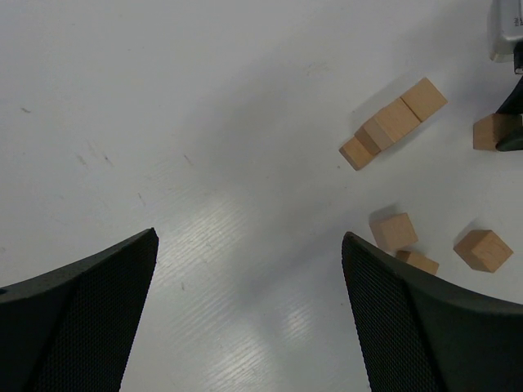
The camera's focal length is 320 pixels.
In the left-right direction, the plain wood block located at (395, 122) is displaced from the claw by 119 mm right.
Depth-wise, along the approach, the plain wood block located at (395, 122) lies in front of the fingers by 144 mm.
